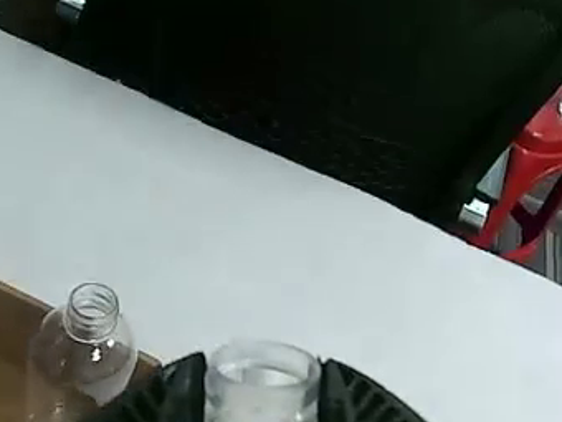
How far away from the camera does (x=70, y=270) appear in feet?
1.321

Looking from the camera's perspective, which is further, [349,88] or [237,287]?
[349,88]

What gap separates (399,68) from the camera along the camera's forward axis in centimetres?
66.0

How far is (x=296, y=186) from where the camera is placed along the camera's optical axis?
49.5cm

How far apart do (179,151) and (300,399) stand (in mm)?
368

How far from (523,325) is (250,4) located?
1.195 feet

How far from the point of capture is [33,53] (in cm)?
49.9

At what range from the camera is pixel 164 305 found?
406 millimetres

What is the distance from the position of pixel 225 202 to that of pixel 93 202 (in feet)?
0.264

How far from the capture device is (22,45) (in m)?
0.502

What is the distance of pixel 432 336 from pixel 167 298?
0.529 ft

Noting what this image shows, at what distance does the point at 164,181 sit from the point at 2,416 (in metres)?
0.175

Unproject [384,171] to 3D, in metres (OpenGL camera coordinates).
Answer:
(0.103, 0.040, -0.746)

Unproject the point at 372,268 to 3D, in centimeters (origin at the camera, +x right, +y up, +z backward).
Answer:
(5.8, -3.7, -46.8)

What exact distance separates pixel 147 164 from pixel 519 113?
0.361 meters

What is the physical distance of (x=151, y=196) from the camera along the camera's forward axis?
1.487 feet

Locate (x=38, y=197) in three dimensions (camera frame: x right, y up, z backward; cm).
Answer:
(-13.7, 0.7, -42.8)

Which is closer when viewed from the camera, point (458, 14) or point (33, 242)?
point (33, 242)

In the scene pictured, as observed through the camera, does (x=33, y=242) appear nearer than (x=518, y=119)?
Yes

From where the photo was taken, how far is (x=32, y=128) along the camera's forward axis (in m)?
0.459

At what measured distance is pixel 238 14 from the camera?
0.674 metres
